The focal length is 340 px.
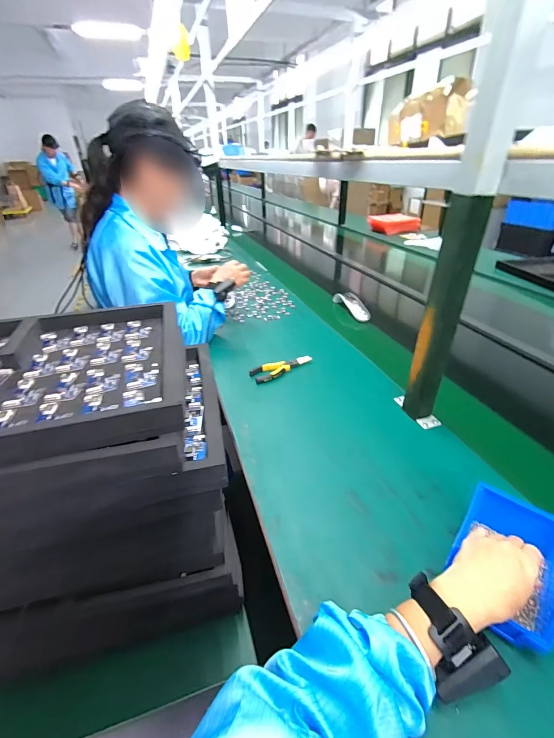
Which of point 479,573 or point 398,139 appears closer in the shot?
point 479,573

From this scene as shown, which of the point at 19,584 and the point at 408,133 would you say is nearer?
the point at 19,584

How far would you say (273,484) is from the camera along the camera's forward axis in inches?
21.72

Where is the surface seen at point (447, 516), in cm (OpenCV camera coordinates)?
(24.1, 20.9, 47.6)

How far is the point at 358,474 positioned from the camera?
1.861 ft

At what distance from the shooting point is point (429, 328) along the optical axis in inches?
22.59

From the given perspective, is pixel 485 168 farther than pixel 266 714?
Yes

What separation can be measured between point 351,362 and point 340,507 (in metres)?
0.383

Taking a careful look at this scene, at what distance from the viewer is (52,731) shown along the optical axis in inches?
19.18

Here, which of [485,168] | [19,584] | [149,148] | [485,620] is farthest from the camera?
[149,148]

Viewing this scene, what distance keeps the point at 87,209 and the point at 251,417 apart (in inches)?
26.07

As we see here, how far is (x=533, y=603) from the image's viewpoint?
0.375 metres

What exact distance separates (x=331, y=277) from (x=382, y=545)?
222.4 cm

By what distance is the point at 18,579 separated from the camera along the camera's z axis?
388 mm

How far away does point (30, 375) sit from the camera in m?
0.425

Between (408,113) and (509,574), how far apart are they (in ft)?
5.452

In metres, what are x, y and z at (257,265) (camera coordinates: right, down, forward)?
(-0.090, -0.470, 1.520)

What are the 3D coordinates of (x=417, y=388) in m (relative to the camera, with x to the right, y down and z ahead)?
(0.265, 0.038, 0.635)

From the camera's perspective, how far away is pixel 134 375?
0.416 metres

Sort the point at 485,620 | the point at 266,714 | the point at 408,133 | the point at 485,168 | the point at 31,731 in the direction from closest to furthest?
1. the point at 266,714
2. the point at 485,620
3. the point at 485,168
4. the point at 31,731
5. the point at 408,133

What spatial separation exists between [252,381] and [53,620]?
0.518 m

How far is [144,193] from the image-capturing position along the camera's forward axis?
2.838 feet

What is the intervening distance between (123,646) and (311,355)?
660 millimetres
